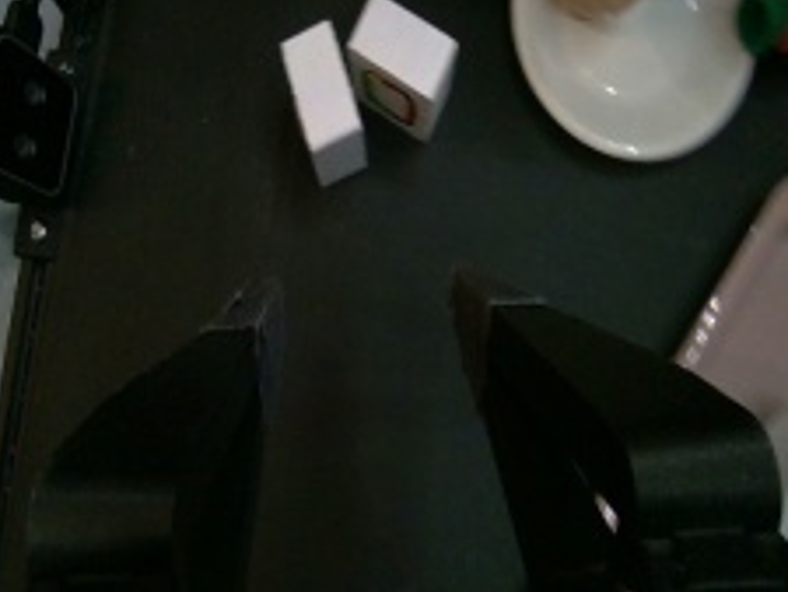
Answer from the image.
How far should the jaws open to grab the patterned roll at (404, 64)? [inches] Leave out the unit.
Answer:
2.1
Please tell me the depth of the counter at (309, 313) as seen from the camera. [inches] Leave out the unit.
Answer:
11.2
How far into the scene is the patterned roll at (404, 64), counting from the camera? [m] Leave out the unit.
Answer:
0.269
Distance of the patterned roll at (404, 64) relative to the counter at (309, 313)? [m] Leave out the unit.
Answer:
0.105
